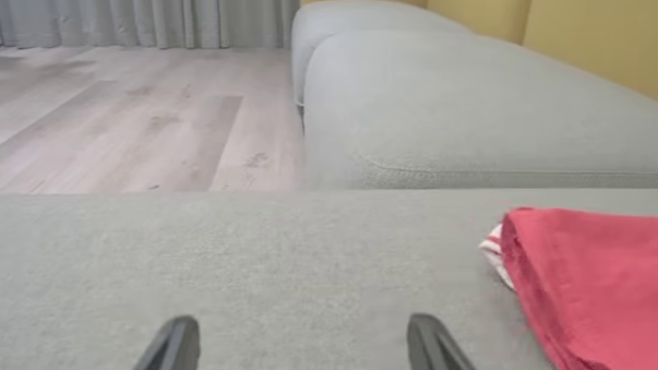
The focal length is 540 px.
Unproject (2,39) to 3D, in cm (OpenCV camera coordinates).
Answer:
(-209.7, -93.3, 350.1)

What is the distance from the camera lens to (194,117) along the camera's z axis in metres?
2.047

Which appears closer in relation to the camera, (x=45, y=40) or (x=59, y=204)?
(x=59, y=204)

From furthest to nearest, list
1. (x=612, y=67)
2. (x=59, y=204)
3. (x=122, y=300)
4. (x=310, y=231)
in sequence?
1. (x=612, y=67)
2. (x=59, y=204)
3. (x=310, y=231)
4. (x=122, y=300)

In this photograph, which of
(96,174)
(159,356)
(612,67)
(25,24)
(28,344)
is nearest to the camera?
(159,356)

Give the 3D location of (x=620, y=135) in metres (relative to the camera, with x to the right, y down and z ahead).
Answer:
(0.356, -0.058, 0.688)

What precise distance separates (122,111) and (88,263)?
194.6cm

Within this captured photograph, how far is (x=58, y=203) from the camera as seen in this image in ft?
1.327

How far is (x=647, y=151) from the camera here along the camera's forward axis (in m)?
0.659

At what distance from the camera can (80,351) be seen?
0.739 feet

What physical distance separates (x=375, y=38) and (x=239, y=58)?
2.041 metres

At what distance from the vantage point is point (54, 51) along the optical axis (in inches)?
131.51

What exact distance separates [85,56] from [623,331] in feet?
11.429

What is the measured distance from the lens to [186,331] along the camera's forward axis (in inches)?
3.67

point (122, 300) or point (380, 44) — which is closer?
point (122, 300)

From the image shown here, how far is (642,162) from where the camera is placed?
0.642 meters

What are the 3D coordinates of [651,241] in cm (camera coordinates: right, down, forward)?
(16.0, 2.8, 26.9)

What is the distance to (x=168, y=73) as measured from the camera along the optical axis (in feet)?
9.224

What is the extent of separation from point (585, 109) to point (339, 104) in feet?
1.163

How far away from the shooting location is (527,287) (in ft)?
0.818

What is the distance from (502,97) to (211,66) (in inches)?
96.06

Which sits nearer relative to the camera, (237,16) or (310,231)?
(310,231)

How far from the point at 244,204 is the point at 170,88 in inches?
87.87
